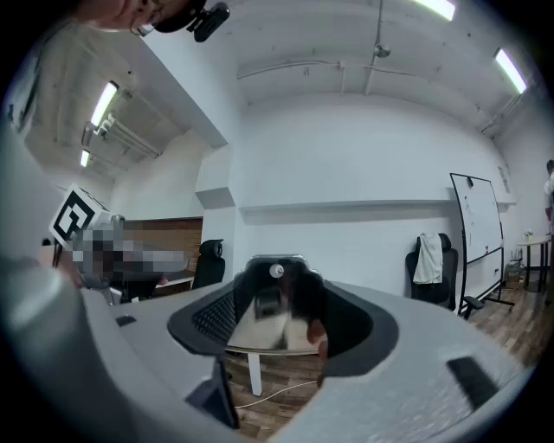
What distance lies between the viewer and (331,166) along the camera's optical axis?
44.03 inches

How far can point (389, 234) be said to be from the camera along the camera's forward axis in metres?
1.03

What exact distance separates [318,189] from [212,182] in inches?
39.24

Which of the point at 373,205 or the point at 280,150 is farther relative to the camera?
the point at 280,150

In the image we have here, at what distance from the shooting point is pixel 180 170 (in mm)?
1667

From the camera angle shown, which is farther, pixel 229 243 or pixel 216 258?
pixel 229 243

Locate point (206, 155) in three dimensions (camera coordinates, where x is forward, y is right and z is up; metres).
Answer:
(1.289, -0.809, 0.719)

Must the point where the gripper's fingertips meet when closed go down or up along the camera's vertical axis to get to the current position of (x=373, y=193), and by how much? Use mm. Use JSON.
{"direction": "up", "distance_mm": 275}

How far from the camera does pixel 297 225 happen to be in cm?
124.5

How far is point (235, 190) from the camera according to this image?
1.20 metres

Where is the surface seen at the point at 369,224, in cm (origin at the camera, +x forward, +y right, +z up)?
(109.4, 86.4, -5.5)

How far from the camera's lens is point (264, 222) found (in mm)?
1324

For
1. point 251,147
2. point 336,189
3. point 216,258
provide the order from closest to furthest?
point 216,258
point 336,189
point 251,147

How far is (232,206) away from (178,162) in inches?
59.70

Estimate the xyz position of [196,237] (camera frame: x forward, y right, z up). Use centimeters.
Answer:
(151.8, -105.6, -24.2)

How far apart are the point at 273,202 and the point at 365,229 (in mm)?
904

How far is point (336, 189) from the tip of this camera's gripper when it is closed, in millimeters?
1131

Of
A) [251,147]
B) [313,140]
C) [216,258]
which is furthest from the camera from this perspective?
[251,147]

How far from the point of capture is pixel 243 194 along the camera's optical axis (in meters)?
1.26

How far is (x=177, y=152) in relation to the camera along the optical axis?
6.010ft

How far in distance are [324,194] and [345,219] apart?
33.4cm

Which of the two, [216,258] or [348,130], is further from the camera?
[348,130]

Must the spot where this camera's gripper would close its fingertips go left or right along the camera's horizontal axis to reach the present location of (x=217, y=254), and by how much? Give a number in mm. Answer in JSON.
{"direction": "left", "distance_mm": 479}

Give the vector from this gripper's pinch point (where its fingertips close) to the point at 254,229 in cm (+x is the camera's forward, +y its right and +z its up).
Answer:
(122.8, -24.1, -6.0)

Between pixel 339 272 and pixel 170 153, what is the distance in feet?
10.56

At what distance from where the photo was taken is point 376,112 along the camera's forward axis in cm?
114.3

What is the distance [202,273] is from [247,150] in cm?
135.5
